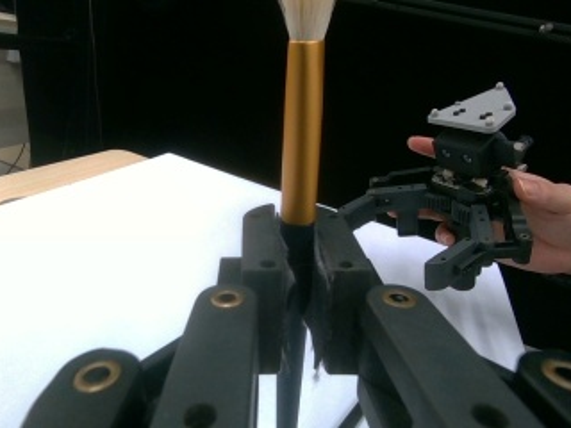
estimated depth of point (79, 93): 128.7 centimeters
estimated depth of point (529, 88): 88.1 centimeters
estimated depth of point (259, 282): 7.8 centimeters
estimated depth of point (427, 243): 53.3 centimeters
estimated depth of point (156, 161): 56.9 centimeters
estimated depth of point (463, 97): 92.6 centimeters
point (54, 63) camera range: 117.4 centimeters
